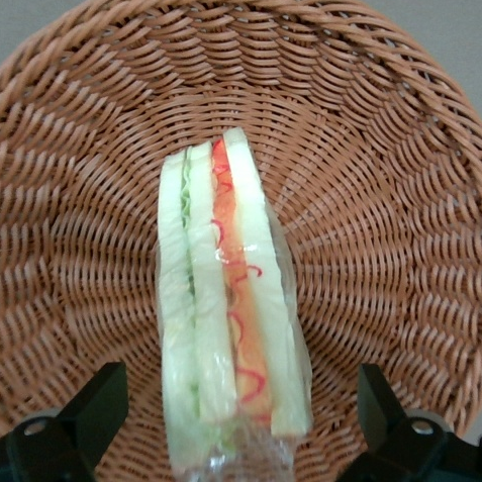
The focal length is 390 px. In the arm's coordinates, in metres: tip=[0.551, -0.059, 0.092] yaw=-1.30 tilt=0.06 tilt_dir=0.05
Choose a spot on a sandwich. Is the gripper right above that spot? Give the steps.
Sandwich: pixel (228, 301)
Spot straight below the gripper: (245, 370)
Gap right in the image ≈ -0.004 m
Gap up in the image ≈ 0.034 m
Image right, in the arm's axes = (cos(yaw), sin(yaw)) = (cos(-1.30), sin(-1.30)) = (0.267, -0.964)
Image up, in the arm's axes = (-sin(yaw), cos(yaw)) = (0.964, 0.267)
Move = gap right · image right + gap up · image up = -0.004 · (0.267, -0.964) + 0.034 · (0.964, 0.267) = (0.032, 0.013) m
New position = tip + move = (0.551, -0.059) + (0.032, 0.013) = (0.583, -0.046) m
Length of the move = √(0.032² + 0.013²) = 0.035 m
Lined up (within 0.02 m)? 0.035 ≥ 0.02, so no
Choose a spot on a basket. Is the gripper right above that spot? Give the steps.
Basket: pixel (403, 199)
Spot straight below the gripper: (245, 370)
Gap right in the image ≈ 0.090 m
Gap up in the image ≈ 0.069 m
Image right, in the arm's axes = (cos(yaw), sin(yaw)) = (cos(-1.30), sin(-1.30)) = (0.267, -0.964)
Image up, in the arm's axes = (-sin(yaw), cos(yaw)) = (0.964, 0.267)
Move = gap right · image right + gap up · image up = 0.090 · (0.267, -0.964) + 0.069 · (0.964, 0.267) = (0.091, -0.068) m
New position = tip + move = (0.551, -0.059) + (0.091, -0.068) = (0.642, -0.127) m
Length of the move = √(0.091² + (-0.068)²) = 0.114 m
Lined up (within 0.02 m)? 0.114 ≥ 0.02, so no
